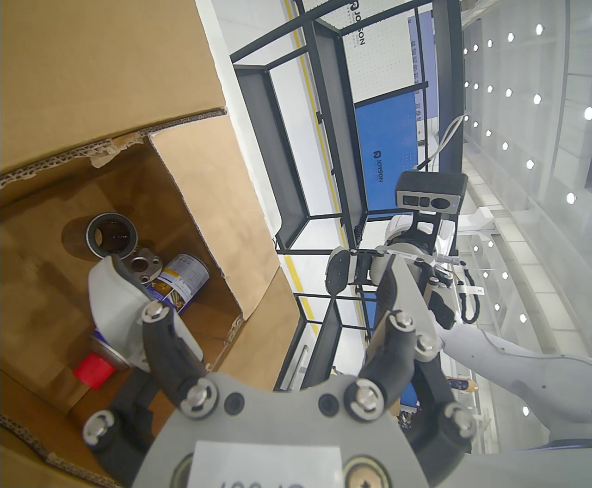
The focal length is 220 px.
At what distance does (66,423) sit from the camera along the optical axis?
0.680 ft

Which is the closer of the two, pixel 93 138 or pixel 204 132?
pixel 93 138

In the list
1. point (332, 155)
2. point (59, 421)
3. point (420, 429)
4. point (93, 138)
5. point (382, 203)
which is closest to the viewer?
point (420, 429)

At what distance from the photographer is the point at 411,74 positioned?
6.886 ft

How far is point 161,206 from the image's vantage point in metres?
0.33

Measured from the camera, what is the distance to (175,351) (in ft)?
0.24

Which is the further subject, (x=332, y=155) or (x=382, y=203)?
(x=382, y=203)

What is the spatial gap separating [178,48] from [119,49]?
0.06 meters

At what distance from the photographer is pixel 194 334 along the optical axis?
0.902 feet

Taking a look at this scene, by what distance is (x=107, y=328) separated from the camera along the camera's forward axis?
7.7 centimetres

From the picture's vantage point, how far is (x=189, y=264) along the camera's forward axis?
32.7 cm

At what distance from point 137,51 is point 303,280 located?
2.22 meters

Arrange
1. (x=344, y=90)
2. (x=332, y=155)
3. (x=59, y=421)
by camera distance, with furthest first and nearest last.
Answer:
1. (x=344, y=90)
2. (x=332, y=155)
3. (x=59, y=421)

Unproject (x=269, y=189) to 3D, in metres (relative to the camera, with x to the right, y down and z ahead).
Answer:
(-0.039, -0.171, 0.646)

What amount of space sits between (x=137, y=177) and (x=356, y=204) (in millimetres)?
872

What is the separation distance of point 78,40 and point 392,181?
319.1 centimetres

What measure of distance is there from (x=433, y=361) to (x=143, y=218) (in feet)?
1.20

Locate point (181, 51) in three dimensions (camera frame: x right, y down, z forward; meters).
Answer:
(-0.093, -0.181, 0.193)

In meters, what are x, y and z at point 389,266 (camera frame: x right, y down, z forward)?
(0.055, 0.010, 0.114)

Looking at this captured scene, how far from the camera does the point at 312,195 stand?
104.66 inches

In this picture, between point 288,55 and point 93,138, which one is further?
point 288,55

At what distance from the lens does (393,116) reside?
239.8cm

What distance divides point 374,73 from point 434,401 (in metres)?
2.99
